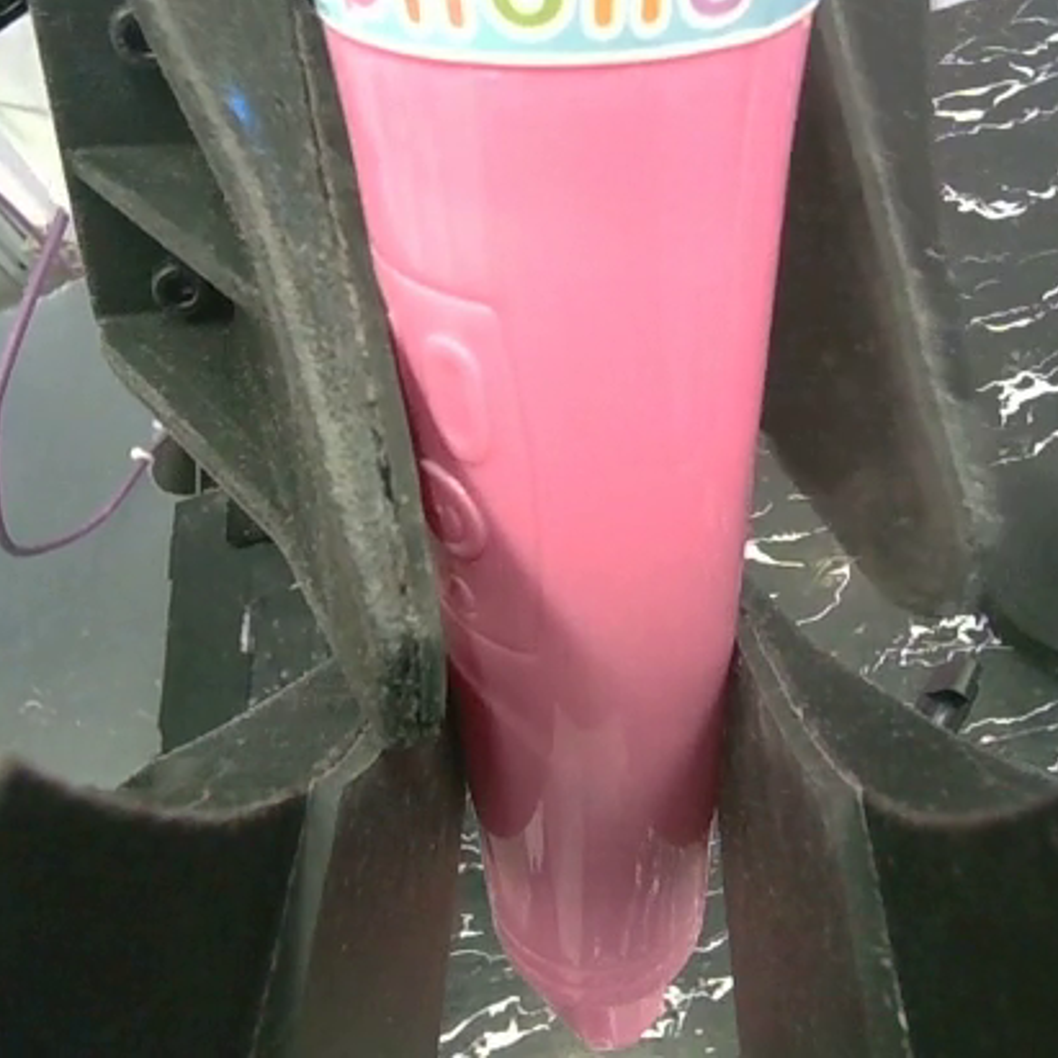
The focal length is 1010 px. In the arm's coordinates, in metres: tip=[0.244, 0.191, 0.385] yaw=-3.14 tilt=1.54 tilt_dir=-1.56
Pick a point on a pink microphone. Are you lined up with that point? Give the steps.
Pink microphone: at (567, 3)
Where the gripper would land if it went straight down: (596, 584)
Offset right in the picture ≈ 0.021 m (measured in the arm's xy plane; from this camera angle, the point appears left of the landing spot)
Offset up in the picture ≈ -0.021 m (measured in the arm's xy plane; from this camera angle, the point appears above the landing spot)
Picture right, in the arm's axes = (cos(yaw), sin(yaw)) = (cos(-3.14), sin(-3.14)) = (-1.000, -0.002)
Picture up, in the arm's axes = (-sin(yaw), cos(yaw)) = (0.002, -1.000)
Move = offset right * picture right + offset up * picture up = 0.021 * (-1.000, -0.002) + (-0.021) * (0.002, -1.000) = (-0.021, 0.021) m
Target = tip + move = (0.244, 0.191) + (-0.021, 0.021) = (0.223, 0.212) m
Distance to move = sqrt((-0.021)^2 + 0.021^2) = 0.030 m
Lined up (within 0.02 m)? 0.030 >= 0.02, so no
